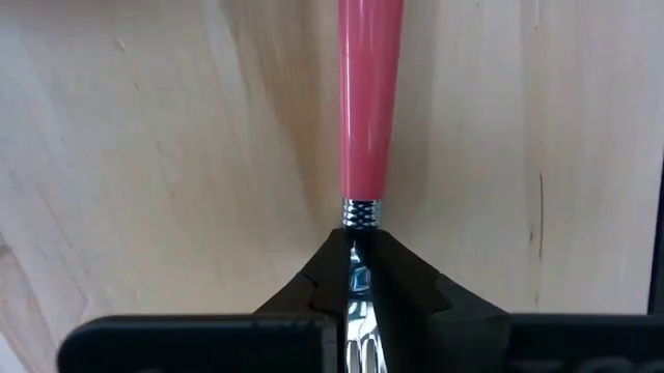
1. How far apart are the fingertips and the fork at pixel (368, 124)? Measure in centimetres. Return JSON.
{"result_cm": 4.1}
